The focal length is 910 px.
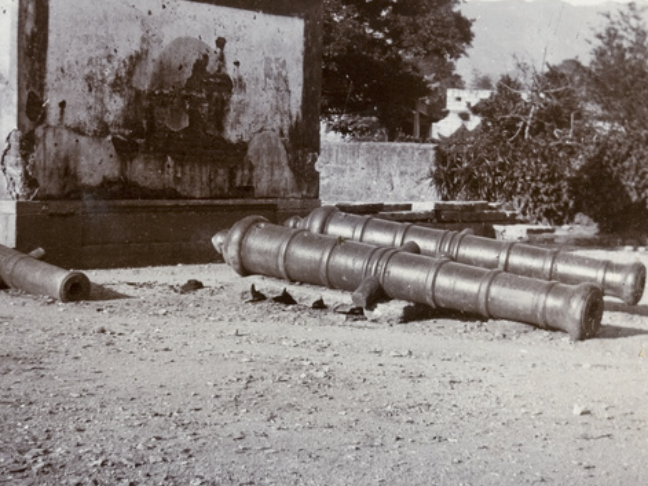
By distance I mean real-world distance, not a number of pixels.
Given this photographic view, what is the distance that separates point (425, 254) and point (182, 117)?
3.49m

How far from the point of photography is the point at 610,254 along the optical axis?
14.3m

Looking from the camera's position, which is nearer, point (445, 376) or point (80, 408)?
point (80, 408)

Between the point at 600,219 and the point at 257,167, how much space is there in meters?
7.66

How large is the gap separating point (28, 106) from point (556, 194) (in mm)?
10373

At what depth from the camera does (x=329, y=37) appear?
35436mm

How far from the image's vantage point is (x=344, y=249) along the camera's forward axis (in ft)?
27.4

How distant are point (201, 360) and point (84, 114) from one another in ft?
16.1

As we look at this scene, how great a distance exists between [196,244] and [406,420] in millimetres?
6676

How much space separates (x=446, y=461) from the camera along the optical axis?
395cm

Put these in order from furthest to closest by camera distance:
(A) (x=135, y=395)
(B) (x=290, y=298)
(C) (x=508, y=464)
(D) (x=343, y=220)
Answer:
(D) (x=343, y=220), (B) (x=290, y=298), (A) (x=135, y=395), (C) (x=508, y=464)

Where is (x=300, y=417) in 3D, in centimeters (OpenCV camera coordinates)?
(-11, 85, 447)

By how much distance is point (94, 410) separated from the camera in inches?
171

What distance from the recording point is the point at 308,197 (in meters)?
12.3

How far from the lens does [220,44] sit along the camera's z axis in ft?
36.3

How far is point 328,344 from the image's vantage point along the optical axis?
6.44m

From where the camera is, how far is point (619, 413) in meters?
4.92

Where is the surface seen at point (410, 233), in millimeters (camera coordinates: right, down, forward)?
(875, -98, 9280)

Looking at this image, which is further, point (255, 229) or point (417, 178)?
point (417, 178)

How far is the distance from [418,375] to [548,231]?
10326mm

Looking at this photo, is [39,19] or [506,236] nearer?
[39,19]

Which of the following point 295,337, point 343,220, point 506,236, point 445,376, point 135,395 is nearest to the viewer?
point 135,395

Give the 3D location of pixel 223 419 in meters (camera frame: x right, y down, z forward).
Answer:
(-0.48, 0.84, 4.36)
